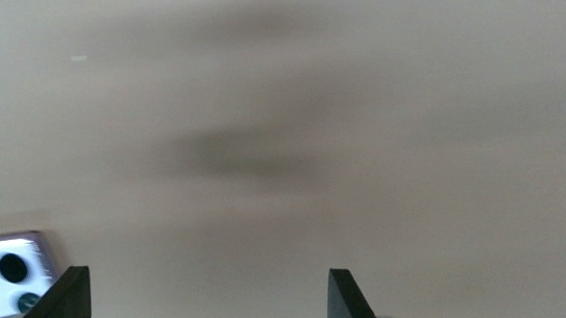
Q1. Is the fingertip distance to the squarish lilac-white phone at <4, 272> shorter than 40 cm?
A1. yes

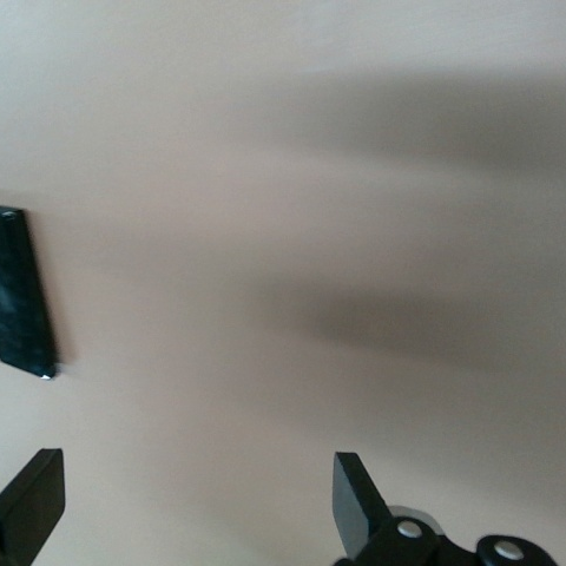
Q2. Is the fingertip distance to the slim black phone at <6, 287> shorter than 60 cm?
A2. yes

